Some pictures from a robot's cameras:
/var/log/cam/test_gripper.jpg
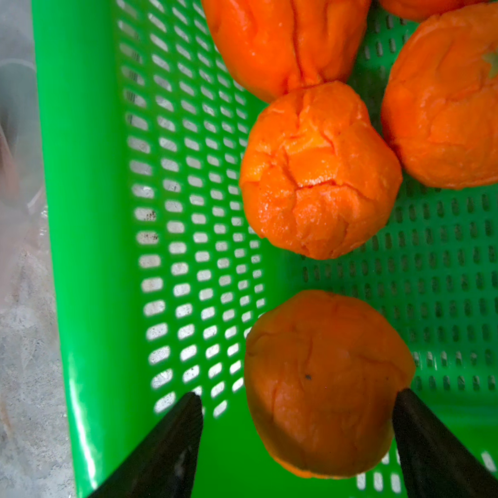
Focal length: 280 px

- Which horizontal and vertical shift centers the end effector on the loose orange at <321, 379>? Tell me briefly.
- Shift it 0.009 meters to the right and 0.011 meters up.
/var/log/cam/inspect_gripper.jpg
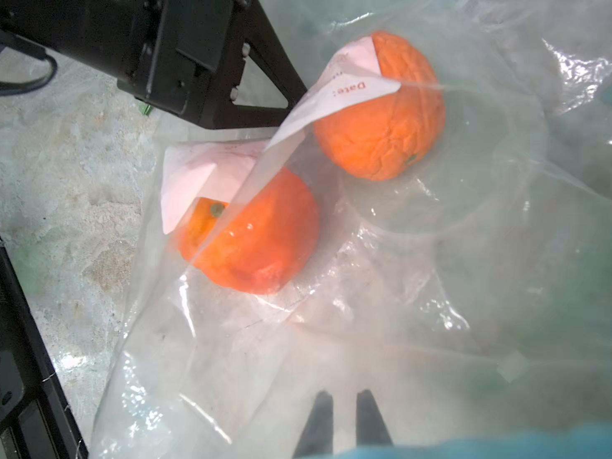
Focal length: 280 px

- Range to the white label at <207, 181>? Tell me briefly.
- I'd estimate 0.134 meters.
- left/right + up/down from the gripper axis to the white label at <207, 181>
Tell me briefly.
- Roughly 0.064 meters to the left and 0.054 meters up.
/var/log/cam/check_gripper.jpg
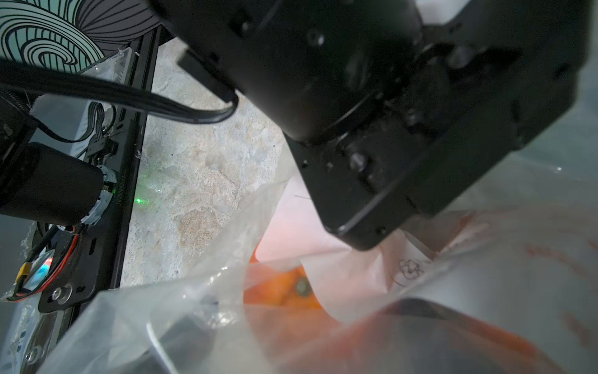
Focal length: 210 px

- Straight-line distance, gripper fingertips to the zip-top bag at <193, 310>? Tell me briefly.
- 0.046 meters in a straight line.
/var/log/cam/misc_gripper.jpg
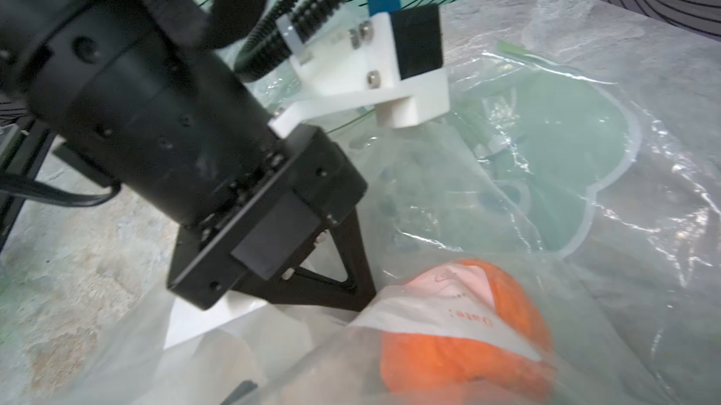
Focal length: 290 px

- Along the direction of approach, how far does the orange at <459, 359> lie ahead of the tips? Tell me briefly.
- Close to 0.021 meters.
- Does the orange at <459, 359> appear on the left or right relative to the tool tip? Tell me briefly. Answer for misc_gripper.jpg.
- The answer is right.
